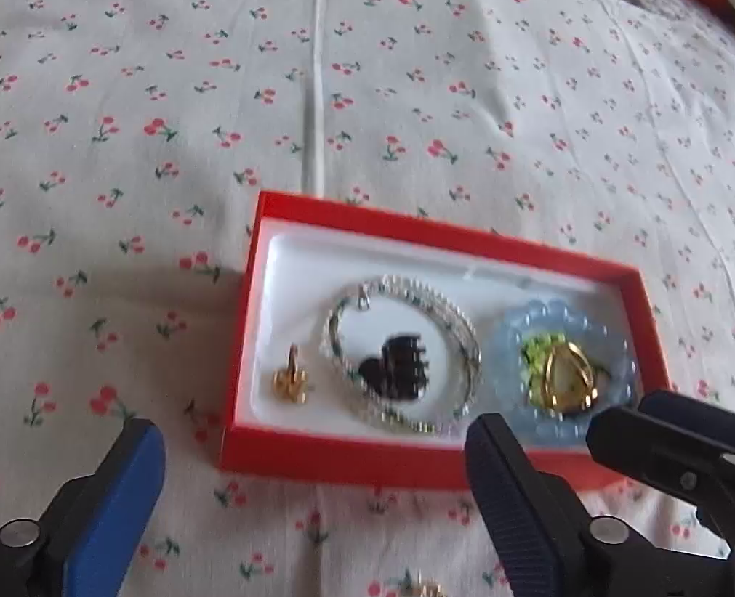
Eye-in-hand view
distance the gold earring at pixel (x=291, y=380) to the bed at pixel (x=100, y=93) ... 209 millimetres
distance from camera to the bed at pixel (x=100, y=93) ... 262 millimetres
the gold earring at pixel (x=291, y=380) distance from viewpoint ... 181 millimetres
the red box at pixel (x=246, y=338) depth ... 174 millimetres
